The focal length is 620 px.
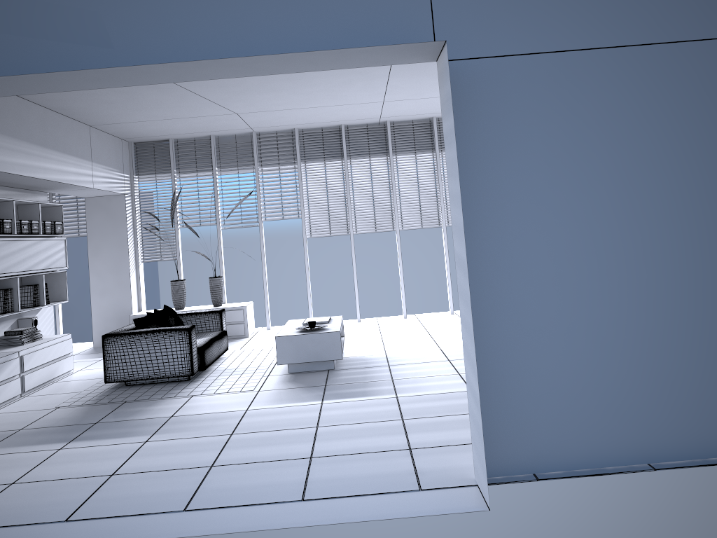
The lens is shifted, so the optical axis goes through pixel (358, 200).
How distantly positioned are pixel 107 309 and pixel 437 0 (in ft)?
24.9

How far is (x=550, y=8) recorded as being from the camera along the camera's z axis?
3372 mm

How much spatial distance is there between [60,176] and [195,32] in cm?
470

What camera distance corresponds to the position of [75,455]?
4.16 meters

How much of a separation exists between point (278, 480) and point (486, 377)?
4.24 ft

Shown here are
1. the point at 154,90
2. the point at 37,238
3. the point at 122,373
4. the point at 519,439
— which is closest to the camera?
the point at 519,439

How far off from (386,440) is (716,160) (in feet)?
8.36

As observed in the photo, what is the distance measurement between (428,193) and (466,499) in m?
6.83

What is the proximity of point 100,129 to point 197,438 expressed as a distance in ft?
18.0

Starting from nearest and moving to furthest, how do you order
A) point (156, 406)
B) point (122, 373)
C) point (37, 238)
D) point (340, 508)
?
point (340, 508), point (156, 406), point (122, 373), point (37, 238)

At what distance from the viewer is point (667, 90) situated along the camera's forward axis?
11.0 feet

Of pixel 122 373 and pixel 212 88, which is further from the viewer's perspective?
pixel 212 88

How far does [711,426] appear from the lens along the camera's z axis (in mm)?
3247

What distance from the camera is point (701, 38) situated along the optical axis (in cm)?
337

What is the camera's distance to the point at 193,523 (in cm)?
299

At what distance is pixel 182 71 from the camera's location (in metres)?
3.15

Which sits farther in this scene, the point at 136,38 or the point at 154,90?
the point at 154,90

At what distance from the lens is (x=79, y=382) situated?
6.59 metres

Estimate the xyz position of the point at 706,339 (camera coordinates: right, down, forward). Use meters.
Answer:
(1.85, 0.74, 3.27)

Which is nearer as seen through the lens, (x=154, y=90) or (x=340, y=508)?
(x=340, y=508)

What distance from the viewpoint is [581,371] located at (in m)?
3.26

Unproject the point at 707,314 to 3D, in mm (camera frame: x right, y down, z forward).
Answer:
(1855, 608, 3279)

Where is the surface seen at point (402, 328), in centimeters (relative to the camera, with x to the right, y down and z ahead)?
(60, 176, 848)
